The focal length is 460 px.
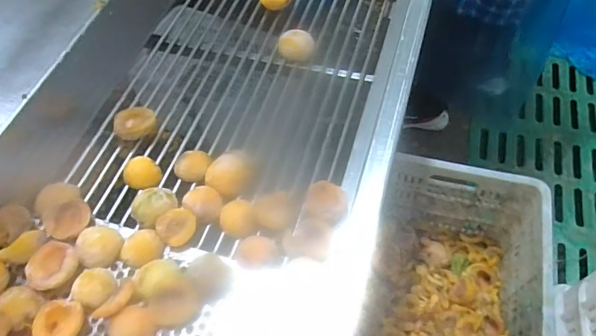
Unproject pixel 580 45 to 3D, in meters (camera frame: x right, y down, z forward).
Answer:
(1.239, -0.537, 2.003)

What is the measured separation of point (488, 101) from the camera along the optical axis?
1882mm

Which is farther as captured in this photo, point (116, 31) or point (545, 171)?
point (545, 171)

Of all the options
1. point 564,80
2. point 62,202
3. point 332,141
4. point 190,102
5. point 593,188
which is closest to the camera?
point 62,202

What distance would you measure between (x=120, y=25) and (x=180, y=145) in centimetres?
25.9

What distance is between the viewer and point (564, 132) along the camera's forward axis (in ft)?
5.96

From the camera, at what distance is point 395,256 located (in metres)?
1.20

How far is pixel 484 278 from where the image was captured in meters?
1.10

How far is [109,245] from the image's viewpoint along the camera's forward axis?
2.015 ft

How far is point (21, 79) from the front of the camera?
2.096 ft

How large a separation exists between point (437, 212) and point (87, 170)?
32.53 inches

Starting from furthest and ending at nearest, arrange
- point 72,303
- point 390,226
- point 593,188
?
point 593,188 > point 390,226 > point 72,303

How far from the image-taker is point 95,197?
2.272 feet

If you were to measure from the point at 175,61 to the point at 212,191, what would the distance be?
32.0 cm

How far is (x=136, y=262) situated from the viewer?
0.61 metres

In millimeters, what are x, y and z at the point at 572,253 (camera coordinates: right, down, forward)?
(912, 285, 1514)

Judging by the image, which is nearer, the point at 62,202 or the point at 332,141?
the point at 62,202

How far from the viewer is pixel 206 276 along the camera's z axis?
58.9 centimetres

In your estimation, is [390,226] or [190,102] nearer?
[190,102]

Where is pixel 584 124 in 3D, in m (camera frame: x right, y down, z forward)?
(1.159, -0.177, 1.846)

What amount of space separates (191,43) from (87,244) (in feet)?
1.43

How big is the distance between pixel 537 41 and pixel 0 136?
1922mm

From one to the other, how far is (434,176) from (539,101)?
3.589 ft
